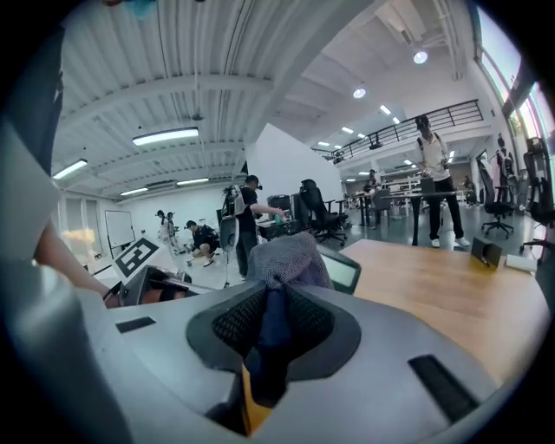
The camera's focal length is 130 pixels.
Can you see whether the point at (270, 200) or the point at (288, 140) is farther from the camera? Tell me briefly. The point at (288, 140), I'd say.
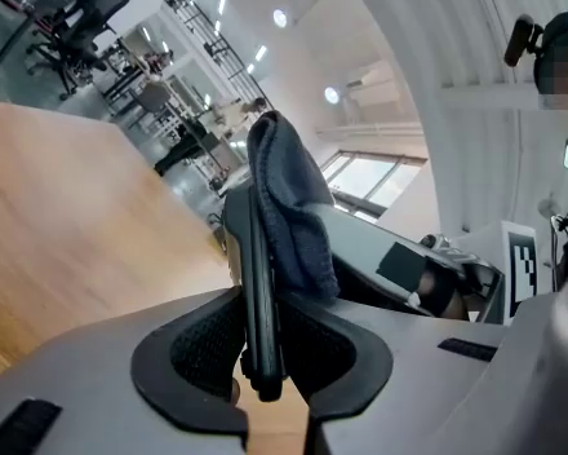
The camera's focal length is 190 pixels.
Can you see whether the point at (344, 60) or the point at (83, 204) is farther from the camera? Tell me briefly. The point at (344, 60), I'd say.
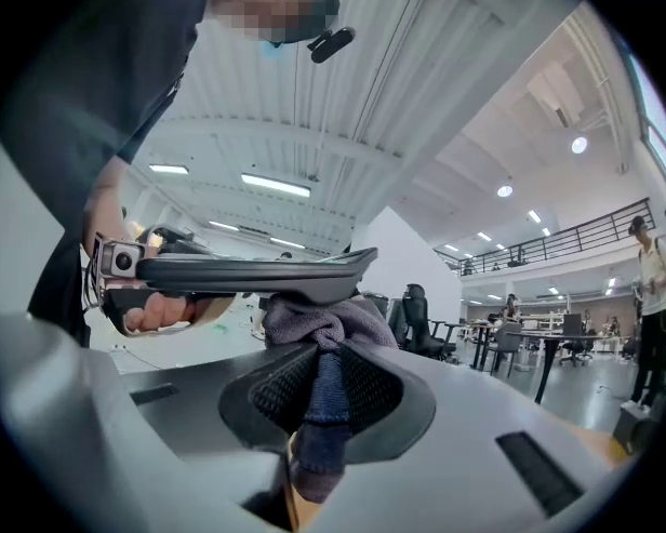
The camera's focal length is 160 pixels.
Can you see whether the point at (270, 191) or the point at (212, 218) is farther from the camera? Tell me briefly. The point at (212, 218), I'd say.
